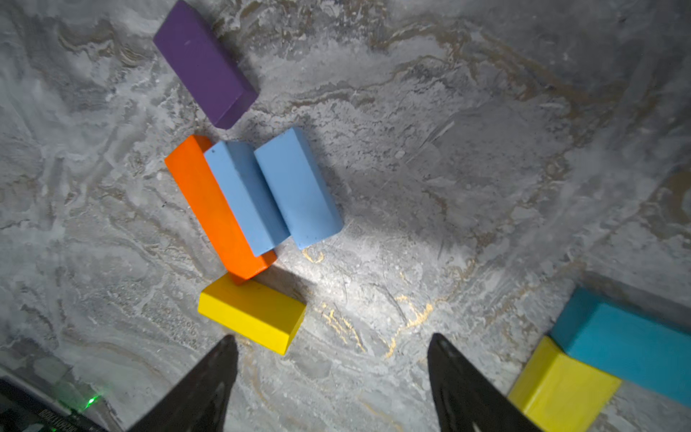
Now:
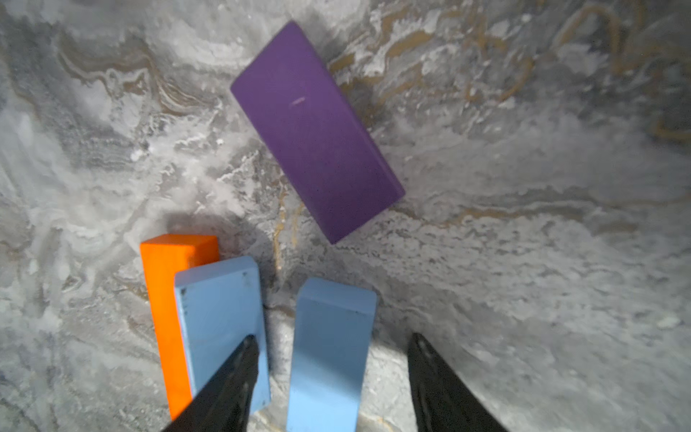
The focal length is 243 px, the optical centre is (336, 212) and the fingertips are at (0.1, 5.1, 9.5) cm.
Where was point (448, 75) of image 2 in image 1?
[272, 24]
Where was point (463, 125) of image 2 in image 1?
[283, 53]
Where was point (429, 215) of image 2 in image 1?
[274, 110]
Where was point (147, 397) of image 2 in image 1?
[125, 276]
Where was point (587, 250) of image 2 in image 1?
[354, 117]
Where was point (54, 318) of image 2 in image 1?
[60, 227]
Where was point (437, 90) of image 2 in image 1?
[268, 34]
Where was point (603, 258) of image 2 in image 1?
[362, 121]
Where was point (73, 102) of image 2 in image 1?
[68, 67]
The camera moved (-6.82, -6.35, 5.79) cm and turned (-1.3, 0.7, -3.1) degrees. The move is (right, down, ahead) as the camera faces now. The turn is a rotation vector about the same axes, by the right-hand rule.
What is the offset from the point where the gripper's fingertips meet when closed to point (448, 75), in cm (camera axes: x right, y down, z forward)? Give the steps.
In image 1: (272, 24)
Lens distortion: small
Corrected for the turn = (272, 24) rotated by (1.3, -0.7, 3.1) degrees = (278, 11)
Shift in x = 278 - 448 = -170 px
Pixels from centre = 278 - 336 = -58 px
Depth = (focal length * move right - pixels from centre * move ahead) / shift = (243 * (-6.82) - (-58) * 5.79) / (-170) = (-1657.26 - (-335.82)) / (-170) = -1321.44 / (-170) = 7.8 cm
Right of the camera: about 3.6 cm
Down from the camera: about -4.1 cm
From the fingertips = (right, down, depth) - fingertips = (3.6, -4.1, 7.8) - (0.1, 5.1, 9.5) = (3.5, -9.2, -1.7) cm
Is that point where the fingertips would close? no
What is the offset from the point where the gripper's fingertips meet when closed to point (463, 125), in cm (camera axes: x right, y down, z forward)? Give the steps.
In image 1: (283, 53)
Lens distortion: small
Corrected for the turn = (283, 53) rotated by (1.3, -0.7, 3.1) degrees = (288, 42)
Shift in x = 288 - 463 = -175 px
Pixels from centre = 288 - 336 = -48 px
Depth = (focal length * move right - pixels from centre * move ahead) / shift = (243 * (-6.82) - (-48) * 5.79) / (-175) = (-1657.26 - (-277.92)) / (-175) = -1379.34 / (-175) = 7.9 cm
Right of the camera: about 4.2 cm
Down from the camera: about -2.6 cm
From the fingertips = (right, down, depth) - fingertips = (4.2, -2.6, 7.9) - (0.1, 5.1, 9.5) = (4.1, -7.7, -1.6) cm
Is that point where the fingertips would close? no
